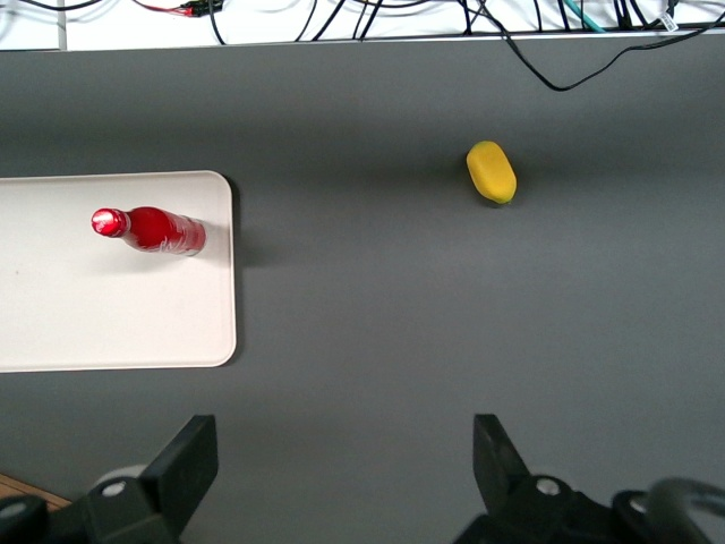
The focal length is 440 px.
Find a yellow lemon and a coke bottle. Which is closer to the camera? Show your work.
Yellow lemon: at (492, 171), depth ≈ 55.2 cm
Coke bottle: at (150, 229), depth ≈ 46.8 cm
Depths: 46.8 < 55.2
Closer to the camera: coke bottle
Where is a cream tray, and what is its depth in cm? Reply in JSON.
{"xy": [102, 312], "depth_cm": 60.0}
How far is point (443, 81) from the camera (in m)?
0.599
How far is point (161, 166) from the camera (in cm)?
60.1
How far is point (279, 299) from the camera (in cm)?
59.9
